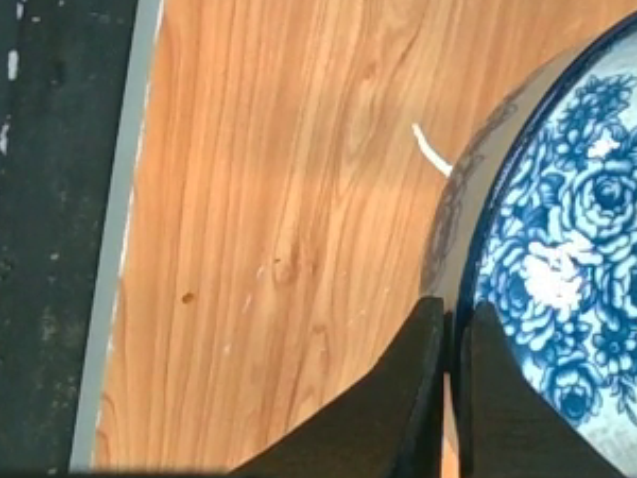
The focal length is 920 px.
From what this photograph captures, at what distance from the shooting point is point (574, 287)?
0.637 feet

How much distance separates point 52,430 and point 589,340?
0.173m

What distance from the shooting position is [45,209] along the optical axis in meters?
0.275

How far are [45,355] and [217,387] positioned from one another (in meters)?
0.057

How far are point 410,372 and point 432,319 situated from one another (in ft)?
0.077

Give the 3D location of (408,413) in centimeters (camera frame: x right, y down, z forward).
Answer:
(1.0, 1.8, 9.5)

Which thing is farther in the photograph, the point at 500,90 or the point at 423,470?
the point at 500,90

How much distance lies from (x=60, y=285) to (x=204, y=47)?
81 millimetres

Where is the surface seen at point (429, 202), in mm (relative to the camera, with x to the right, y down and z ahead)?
(43, -14, 341)

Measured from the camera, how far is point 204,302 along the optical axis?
307mm

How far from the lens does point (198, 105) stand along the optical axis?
0.937 feet

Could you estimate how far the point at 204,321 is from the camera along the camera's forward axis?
30.9 cm

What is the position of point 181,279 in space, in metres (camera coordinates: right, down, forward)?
(-0.041, 0.012, 0.301)

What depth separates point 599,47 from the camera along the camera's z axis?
6.00 inches

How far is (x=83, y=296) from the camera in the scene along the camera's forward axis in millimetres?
288

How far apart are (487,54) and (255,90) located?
94 millimetres

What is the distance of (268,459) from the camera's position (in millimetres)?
86

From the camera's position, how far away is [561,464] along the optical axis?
3.16 inches

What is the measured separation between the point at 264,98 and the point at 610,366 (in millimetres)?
145
